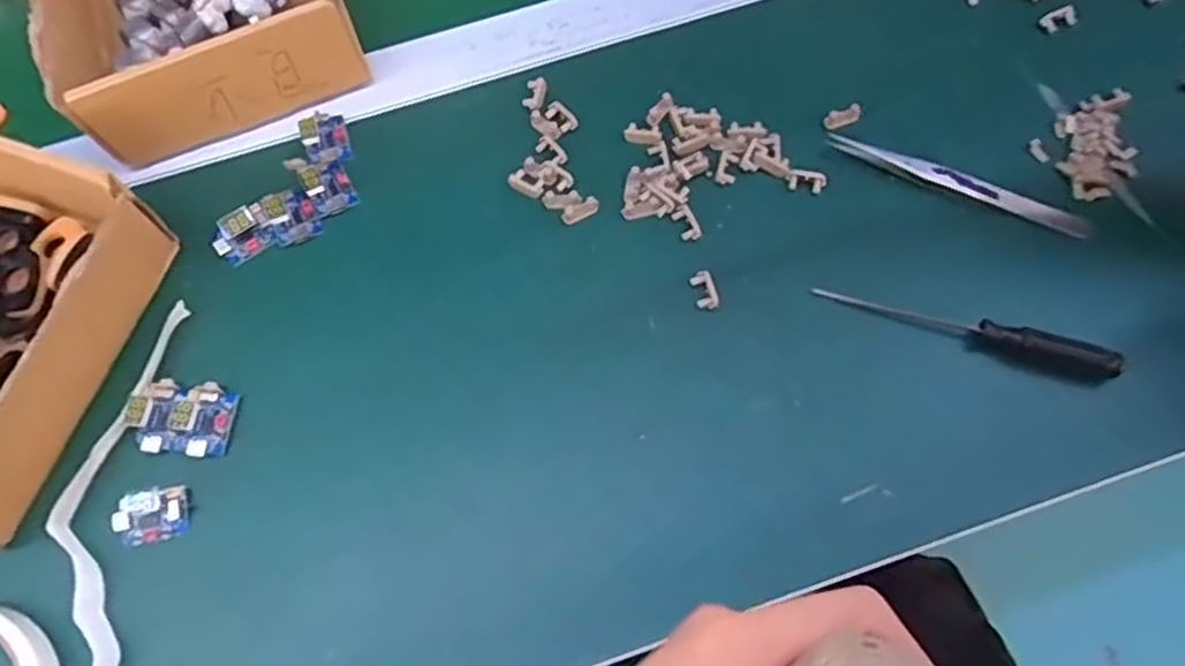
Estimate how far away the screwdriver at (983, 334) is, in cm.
34.7
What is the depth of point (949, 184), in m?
0.377
